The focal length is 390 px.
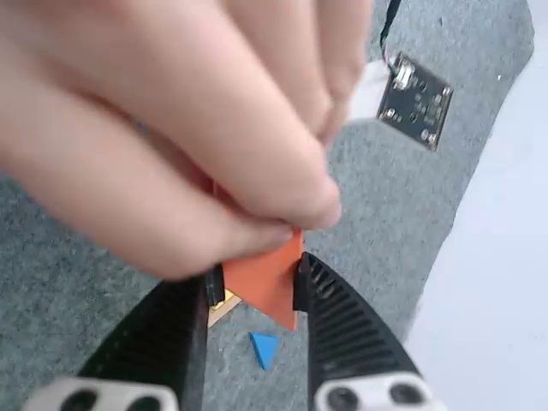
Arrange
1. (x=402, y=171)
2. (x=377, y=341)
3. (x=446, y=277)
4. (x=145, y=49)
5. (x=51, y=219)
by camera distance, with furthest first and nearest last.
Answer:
(x=446, y=277)
(x=402, y=171)
(x=51, y=219)
(x=377, y=341)
(x=145, y=49)

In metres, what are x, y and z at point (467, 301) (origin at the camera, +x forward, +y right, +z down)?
(0.563, 0.269, 0.139)

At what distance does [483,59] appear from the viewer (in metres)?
0.58

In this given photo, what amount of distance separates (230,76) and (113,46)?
0.062ft

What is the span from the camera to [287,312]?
0.14m

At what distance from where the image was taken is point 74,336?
279 millimetres

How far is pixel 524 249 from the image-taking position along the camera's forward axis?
1.800ft

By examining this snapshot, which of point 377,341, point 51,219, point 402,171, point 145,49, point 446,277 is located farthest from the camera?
point 446,277

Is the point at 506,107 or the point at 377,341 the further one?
the point at 506,107

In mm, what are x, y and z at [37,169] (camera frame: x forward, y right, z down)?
(66, -42, -6)

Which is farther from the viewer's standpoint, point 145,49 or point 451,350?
point 451,350

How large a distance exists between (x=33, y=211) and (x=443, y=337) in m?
0.54

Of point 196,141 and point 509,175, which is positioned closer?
point 196,141

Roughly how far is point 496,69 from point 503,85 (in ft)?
0.13

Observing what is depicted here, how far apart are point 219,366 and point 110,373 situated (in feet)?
0.99

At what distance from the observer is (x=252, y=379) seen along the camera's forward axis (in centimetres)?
38.5

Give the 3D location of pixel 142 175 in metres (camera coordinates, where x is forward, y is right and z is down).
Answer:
(0.073, -0.026, -0.006)

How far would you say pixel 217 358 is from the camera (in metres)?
0.36

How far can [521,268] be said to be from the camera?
54.0 cm

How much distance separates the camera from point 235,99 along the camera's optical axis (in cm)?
6.9

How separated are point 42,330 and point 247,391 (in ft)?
0.66

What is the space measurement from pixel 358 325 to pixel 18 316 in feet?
0.83

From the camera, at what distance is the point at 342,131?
41.8 centimetres
